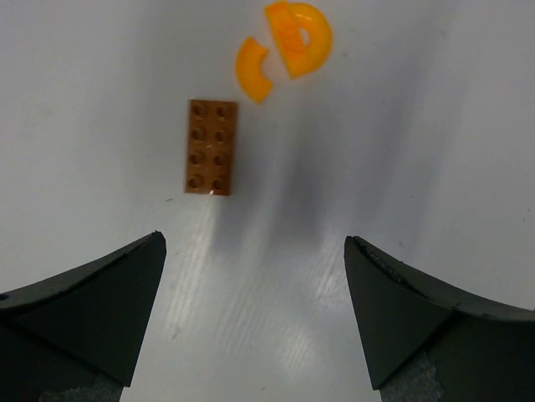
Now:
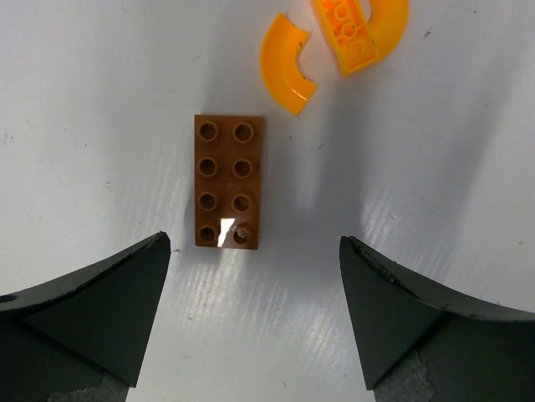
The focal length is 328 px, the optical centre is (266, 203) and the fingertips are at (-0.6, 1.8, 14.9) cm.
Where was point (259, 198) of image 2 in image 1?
[231, 157]
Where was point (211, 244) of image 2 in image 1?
[197, 190]
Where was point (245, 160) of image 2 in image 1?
[222, 131]
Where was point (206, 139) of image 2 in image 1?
[196, 115]
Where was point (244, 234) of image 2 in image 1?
[220, 182]
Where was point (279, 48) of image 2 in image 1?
[248, 58]
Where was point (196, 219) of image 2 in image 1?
[187, 171]
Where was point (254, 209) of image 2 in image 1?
[227, 165]
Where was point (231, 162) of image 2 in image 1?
[212, 131]
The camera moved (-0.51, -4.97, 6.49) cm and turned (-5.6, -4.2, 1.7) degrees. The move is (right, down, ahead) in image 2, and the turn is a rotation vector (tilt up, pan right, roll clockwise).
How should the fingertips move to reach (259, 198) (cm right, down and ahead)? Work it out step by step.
In image 1: (231, 157)
Lens distortion: small
Corrected for the turn = (231, 157) rotated by (5.6, 4.2, -1.7) degrees = (253, 125)
Parallax in y = 125 - 198 = -73 px
Pixels from centre = 125 - 203 = -78 px
Depth = (focal length * move down - pixels from centre * move ahead) / parallax = (328 * (-4.97) - (-78) * 6.49) / (-73) = (-1630.16 - (-506.22)) / (-73) = -1123.94 / (-73) = 15.4 cm
Right of the camera = (x - centre x) * depth / focal length = (259 - 266) * 15.4 / 328 = -0.3 cm
Down from the camera = (y - centre y) * depth / focal length = (198 - 203) * 15.4 / 328 = -0.2 cm
Offset = (right, down, depth) - fingertips = (-0.3, -0.2, 15.4) - (-0.6, 1.8, 14.9) = (0.3, -2.0, 0.5) cm
Would closing now pinch that exact spot? no
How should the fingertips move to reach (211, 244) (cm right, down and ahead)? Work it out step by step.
In image 1: (197, 190)
Lens distortion: small
Corrected for the turn = (197, 190) rotated by (5.6, 4.2, -1.7) degrees = (220, 160)
Parallax in y = 160 - 244 = -84 px
Pixels from centre = 160 - 203 = -43 px
Depth = (focal length * move down - pixels from centre * move ahead) / parallax = (328 * (-4.97) - (-43) * 6.49) / (-84) = (-1630.16 - (-279.07)) / (-84) = -1351.09 / (-84) = 16.1 cm
Right of the camera = (x - centre x) * depth / focal length = (211 - 266) * 16.1 / 328 = -2.7 cm
Down from the camera = (y - centre y) * depth / focal length = (244 - 203) * 16.1 / 328 = 2.0 cm
Offset = (right, down, depth) - fingertips = (-2.7, 2.0, 16.1) - (-0.6, 1.8, 14.9) = (-2.1, 0.2, 1.2) cm
Would closing now pinch that exact spot? maybe
